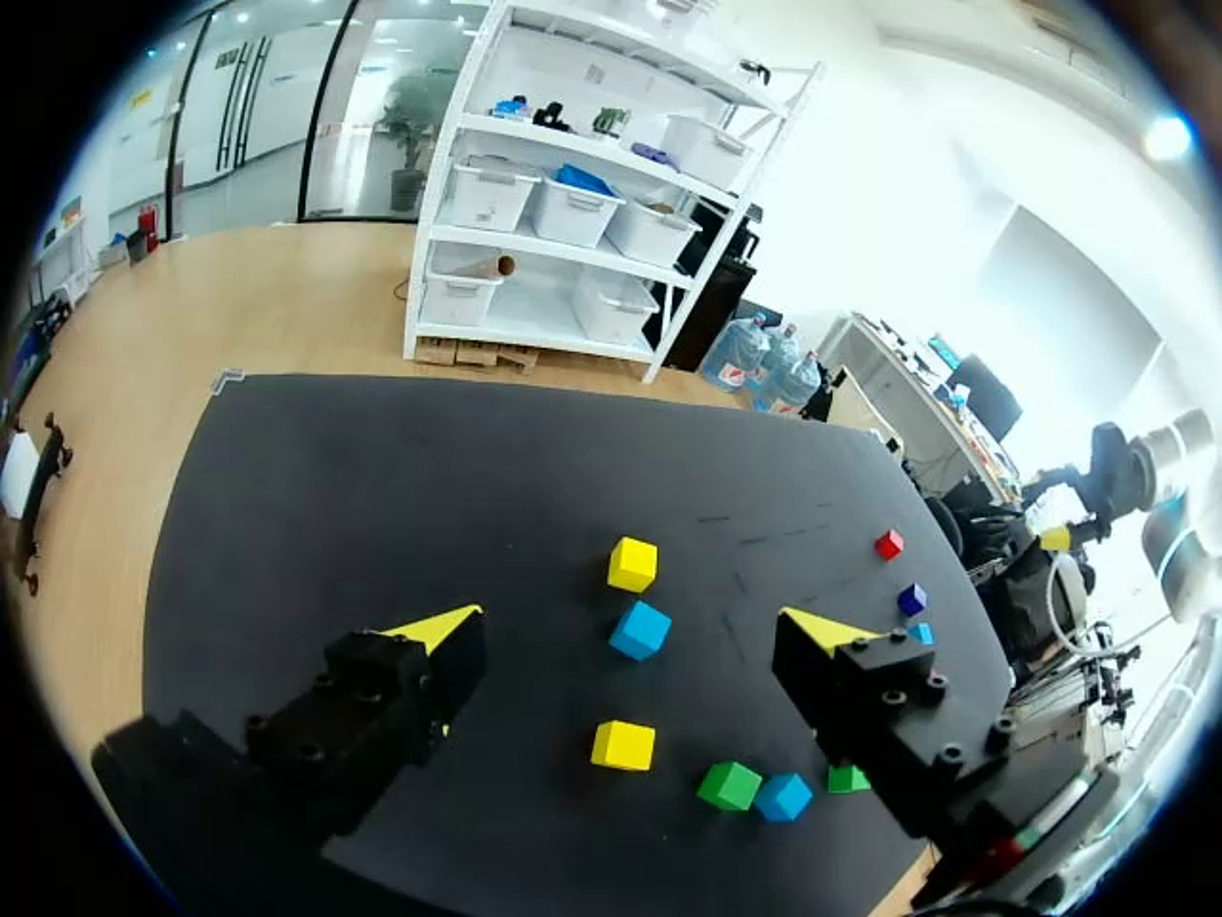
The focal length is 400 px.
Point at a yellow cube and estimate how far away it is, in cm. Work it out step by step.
Pixel: (634, 558)
Edges: (626, 590), (640, 540)
Apparent size = √((640 − 626)² + (590 − 540)²) = 52 px
Actual size ≈ 4.1 cm
Distance = focal length × actual size ÷ apparent size = 400 × 4.1 ÷ 52 = 31.5 cm
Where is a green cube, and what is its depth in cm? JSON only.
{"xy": [732, 784], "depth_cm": 20.5}
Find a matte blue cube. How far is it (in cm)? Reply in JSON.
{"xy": [913, 600], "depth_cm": 42.8}
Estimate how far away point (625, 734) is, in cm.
21.0
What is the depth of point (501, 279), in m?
1.264
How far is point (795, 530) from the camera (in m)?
0.458
